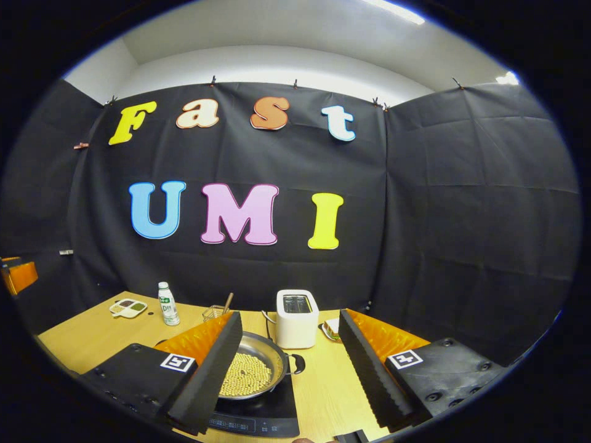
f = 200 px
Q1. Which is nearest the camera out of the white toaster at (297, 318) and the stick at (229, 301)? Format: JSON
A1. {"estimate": "white toaster"}

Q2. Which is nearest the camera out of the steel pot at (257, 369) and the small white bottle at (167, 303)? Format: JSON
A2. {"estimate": "steel pot"}

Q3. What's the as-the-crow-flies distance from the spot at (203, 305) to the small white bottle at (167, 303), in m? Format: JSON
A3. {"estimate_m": 0.371}

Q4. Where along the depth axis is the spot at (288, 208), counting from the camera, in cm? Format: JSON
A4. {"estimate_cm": 95.0}

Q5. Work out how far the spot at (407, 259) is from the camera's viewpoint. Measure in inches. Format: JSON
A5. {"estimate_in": 35.3}

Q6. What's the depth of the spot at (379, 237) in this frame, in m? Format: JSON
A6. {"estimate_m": 1.060}

